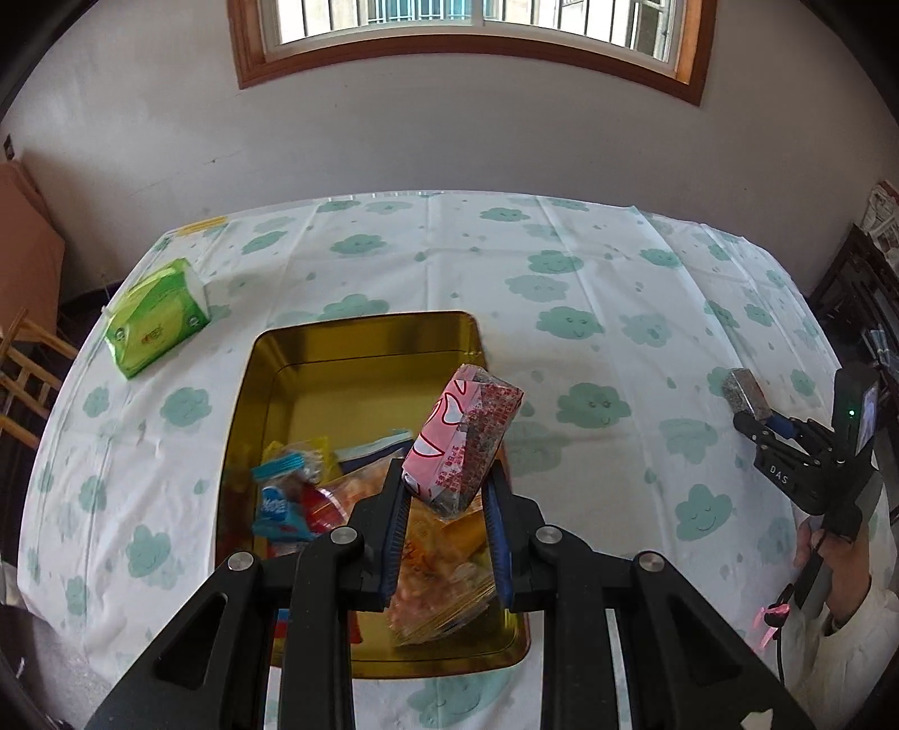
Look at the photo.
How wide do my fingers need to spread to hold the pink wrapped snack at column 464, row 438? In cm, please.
approximately 2.5 centimeters

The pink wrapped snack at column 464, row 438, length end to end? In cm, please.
approximately 4.8 centimeters

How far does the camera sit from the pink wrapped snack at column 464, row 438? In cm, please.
approximately 10.7 centimeters

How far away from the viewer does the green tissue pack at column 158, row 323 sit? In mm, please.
approximately 274 millimeters

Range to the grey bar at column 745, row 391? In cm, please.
approximately 24.2 centimeters

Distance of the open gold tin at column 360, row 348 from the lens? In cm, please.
approximately 27.0 centimeters

